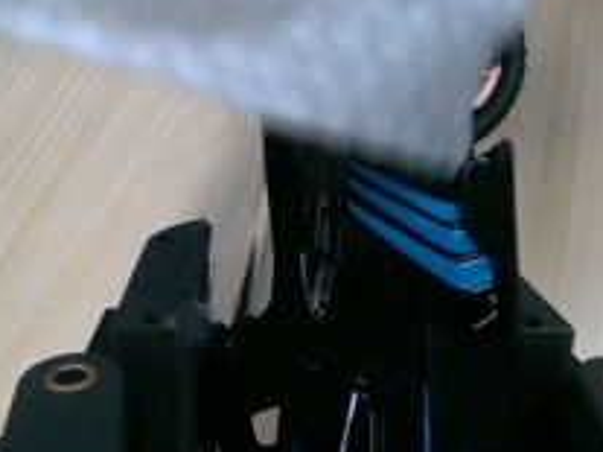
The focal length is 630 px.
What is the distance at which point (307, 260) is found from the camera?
7.7cm

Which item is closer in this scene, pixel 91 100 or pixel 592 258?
pixel 592 258

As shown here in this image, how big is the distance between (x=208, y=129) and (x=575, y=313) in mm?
126

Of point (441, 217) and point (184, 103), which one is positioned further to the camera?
point (184, 103)

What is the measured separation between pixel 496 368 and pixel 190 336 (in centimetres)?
3.6

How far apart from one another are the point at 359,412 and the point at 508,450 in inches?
0.65

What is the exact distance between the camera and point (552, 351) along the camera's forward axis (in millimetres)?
72

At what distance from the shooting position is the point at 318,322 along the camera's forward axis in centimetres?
7.6

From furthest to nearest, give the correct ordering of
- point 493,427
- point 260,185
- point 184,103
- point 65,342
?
1. point 184,103
2. point 260,185
3. point 65,342
4. point 493,427

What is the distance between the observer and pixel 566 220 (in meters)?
0.183

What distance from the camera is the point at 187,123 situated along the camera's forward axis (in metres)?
0.219

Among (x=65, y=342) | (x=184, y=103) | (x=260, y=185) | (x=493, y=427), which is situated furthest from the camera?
(x=184, y=103)

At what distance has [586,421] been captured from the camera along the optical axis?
2.62 inches

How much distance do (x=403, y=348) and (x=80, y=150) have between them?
0.174 m

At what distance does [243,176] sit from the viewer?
20.3 cm

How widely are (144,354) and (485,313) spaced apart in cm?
3.9

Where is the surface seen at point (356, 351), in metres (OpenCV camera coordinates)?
(0.006, 0.015, 0.074)

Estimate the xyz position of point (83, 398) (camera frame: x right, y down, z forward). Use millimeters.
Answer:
(-23, 18, 65)

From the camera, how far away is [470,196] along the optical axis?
0.072 m

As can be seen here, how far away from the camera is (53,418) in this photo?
61mm

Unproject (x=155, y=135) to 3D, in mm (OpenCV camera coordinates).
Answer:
(-51, -31, 217)

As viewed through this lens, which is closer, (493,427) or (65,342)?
(493,427)
